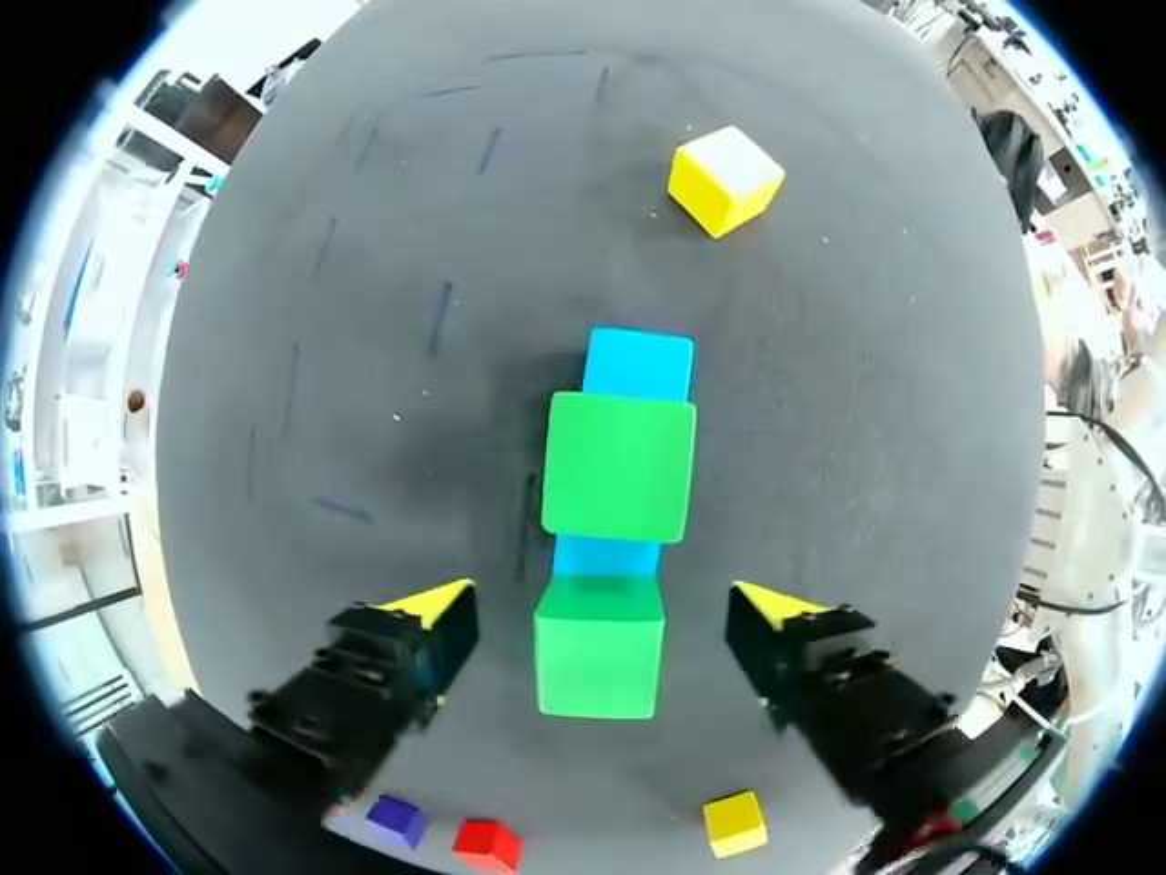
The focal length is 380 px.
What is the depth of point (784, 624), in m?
0.069
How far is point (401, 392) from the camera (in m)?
0.140
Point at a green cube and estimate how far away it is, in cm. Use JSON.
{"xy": [616, 474], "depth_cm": 7.8}
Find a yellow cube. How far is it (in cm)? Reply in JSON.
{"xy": [722, 181], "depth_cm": 10.4}
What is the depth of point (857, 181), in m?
0.130
